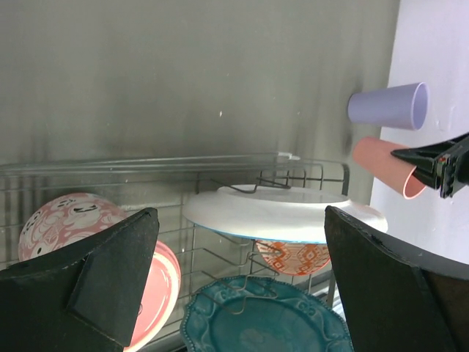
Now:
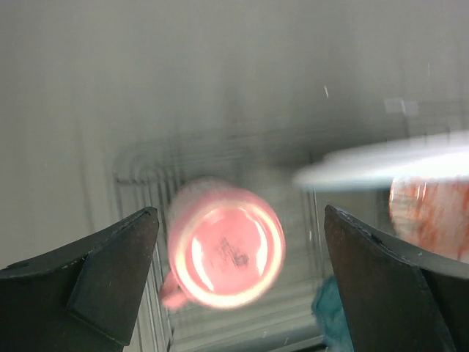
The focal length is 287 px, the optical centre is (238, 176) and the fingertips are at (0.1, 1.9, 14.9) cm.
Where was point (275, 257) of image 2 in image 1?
[169, 304]
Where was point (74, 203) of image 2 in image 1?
out of view
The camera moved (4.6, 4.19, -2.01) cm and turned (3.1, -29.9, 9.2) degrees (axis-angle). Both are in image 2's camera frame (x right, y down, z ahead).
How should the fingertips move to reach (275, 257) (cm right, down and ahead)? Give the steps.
Match in image 1: (169, 304)
Lens distortion: small
Corrected for the turn = (169, 304) rotated by (-3.1, 29.9, -9.2) degrees = (347, 325)
Parallax in x = 347 - 275 = 72 px
Pixels from centre = 347 - 238 = 109 px
Depth = (focal length * move right - pixels from centre * move ahead) / parallax = (287 * 4.6 - 109 * (-2.01)) / 72 = (1320.2 - (-219.09)) / 72 = 1539.29 / 72 = 21.4 cm
Right of the camera = (x - centre x) * depth / focal length = (275 - 238) * 21.4 / 287 = 2.8 cm
Down from the camera = (y - centre y) * depth / focal length = (257 - 176) * 21.4 / 287 = 6.0 cm
Offset = (right, down, depth) - fingertips = (2.8, 6.0, 21.4) - (0.1, 1.9, 14.9) = (2.7, 4.1, 6.5) cm
If I closed now, would that point be between the fingertips? no
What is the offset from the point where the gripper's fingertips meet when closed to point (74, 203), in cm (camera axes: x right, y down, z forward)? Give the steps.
Match in image 1: out of view, so can't triangulate
Depth by eye ≈ 30.6 cm
Right of the camera ≈ -17.7 cm
Down from the camera ≈ 2.9 cm
Offset = (right, down, depth) - fingertips = (-17.7, 2.9, 30.6) - (0.1, 1.9, 14.9) = (-17.8, 1.0, 15.7) cm
If I closed now, would that point be between the fingertips? no
